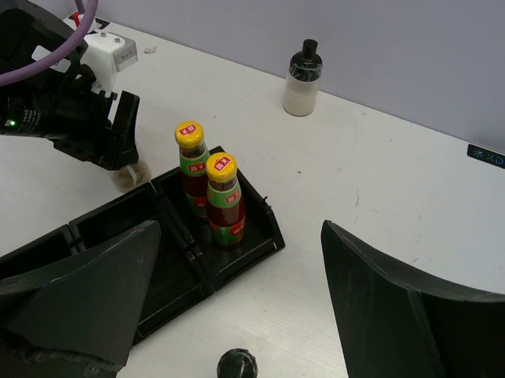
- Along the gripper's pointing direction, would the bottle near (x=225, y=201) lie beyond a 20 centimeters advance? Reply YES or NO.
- NO.
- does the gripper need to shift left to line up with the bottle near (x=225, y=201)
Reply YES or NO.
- YES.
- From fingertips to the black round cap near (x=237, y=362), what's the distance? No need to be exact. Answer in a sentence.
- Right now, the black round cap near (x=237, y=362) is 22 centimeters from the gripper tips.
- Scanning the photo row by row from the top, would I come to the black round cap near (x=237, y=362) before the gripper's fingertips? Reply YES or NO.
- NO.
